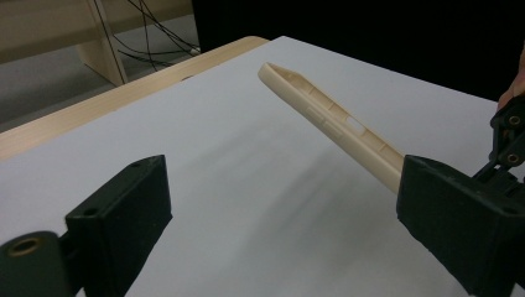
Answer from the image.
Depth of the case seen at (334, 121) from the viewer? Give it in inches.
Somewhere near 6.6 in.

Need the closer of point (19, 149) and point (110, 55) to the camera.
Point (19, 149) is nearer.

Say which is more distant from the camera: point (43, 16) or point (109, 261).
It would be point (43, 16).

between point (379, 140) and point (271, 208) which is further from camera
That would be point (271, 208).

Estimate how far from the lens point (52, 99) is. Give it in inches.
About 64.5 in from the camera.

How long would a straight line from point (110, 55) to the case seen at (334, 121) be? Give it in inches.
approx 69.9 in

